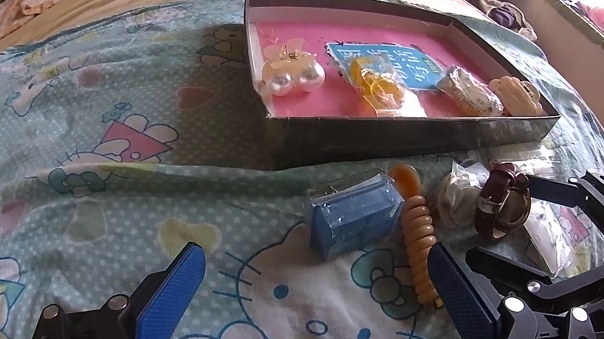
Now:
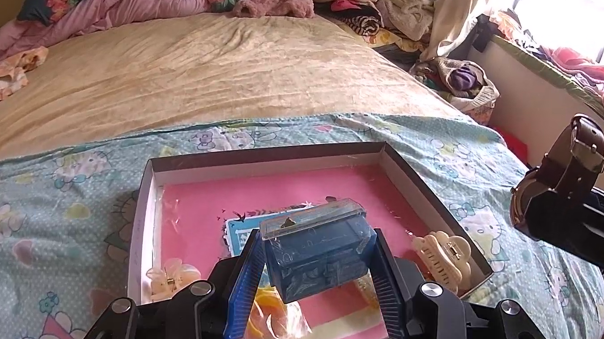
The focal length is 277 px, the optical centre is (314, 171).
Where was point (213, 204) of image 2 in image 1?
[310, 33]
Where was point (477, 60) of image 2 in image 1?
[516, 3]
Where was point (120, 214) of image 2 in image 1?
[213, 36]
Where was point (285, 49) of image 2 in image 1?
out of view
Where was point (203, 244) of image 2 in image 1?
hidden
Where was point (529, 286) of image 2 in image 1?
[583, 156]
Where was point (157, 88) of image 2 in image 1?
out of view
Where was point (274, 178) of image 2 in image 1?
[361, 25]
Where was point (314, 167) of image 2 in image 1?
[395, 24]
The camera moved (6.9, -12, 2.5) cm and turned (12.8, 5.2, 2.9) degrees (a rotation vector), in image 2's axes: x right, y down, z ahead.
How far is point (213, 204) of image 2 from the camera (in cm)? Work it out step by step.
Match in image 1: (310, 33)
Lens distortion: too large to triangulate
Depth ≈ 27.2 cm
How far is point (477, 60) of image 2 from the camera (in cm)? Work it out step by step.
Match in image 1: (516, 3)
Lens distortion: too large to triangulate
Depth ≈ 158.1 cm
